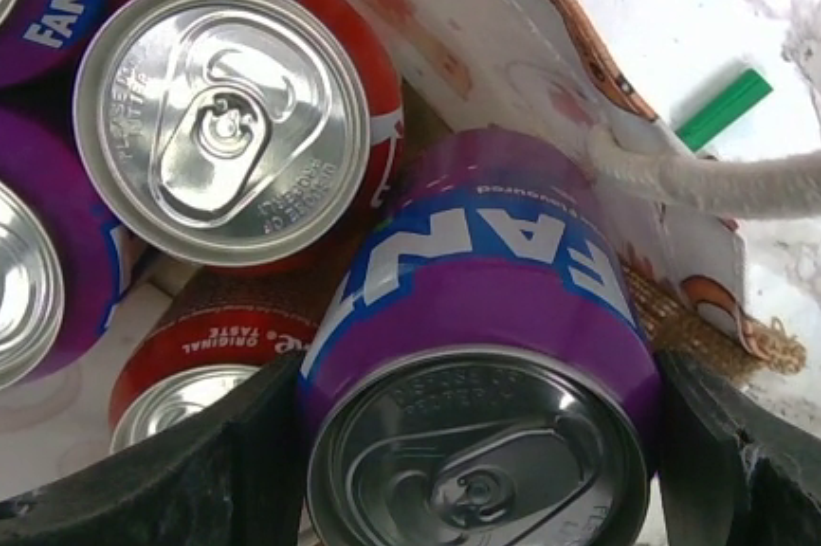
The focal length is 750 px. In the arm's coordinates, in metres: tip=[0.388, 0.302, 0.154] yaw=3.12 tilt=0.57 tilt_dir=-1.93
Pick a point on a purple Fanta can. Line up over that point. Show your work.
Purple Fanta can: pixel (482, 387)
Spot straight below the gripper: (487, 360)
Error right in the image ≈ -0.006 m
Error up in the image ≈ 0.014 m, ignoring height (the point only appears below the landing spot because of the viewpoint)
Image right, in the arm's axes = (cos(yaw), sin(yaw)) = (cos(3.12), sin(3.12)) = (-1.000, 0.022)
Image up, in the arm's axes = (-sin(yaw), cos(yaw)) = (-0.022, -1.000)
Move = error right × image right + error up × image up = -0.006 × (-1.000, 0.022) + 0.014 × (-0.022, -1.000) = (0.006, -0.014) m
Target = tip + move = (0.388, 0.302) + (0.006, -0.014) = (0.394, 0.288) m
Distance to move = √(0.006² + (-0.014)²) = 0.015 m
Already lined up (within 0.02 m)? 0.015 < 0.02, so yes
